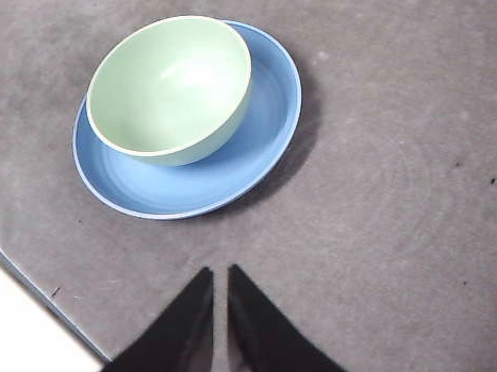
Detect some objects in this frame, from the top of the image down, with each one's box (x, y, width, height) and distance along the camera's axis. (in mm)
- light green bowl: [86, 16, 165, 149], 428 mm
- blue plate: [73, 21, 228, 199], 401 mm

